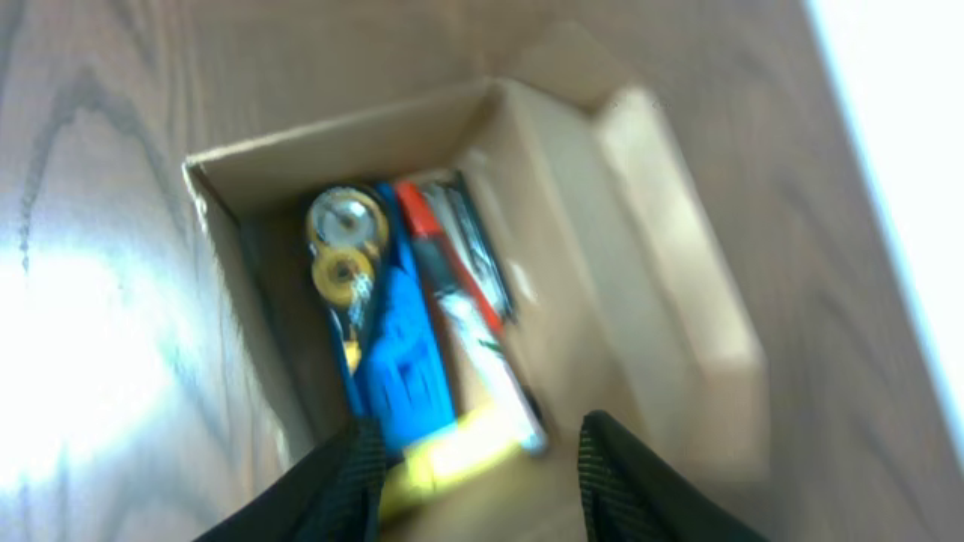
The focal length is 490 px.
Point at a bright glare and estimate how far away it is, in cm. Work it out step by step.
Position in the image: (85, 377)
Edges: (85, 255), (85, 459)
Apparent size = 459 - 255 = 204 px
Actual size ≈ 10.1 cm
Distance = focal length · actual size / apparent size = 490 · 10.1 / 204 = 24.3 cm
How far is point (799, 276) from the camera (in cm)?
38.1
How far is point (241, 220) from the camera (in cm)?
26.5
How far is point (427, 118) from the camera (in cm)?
22.0
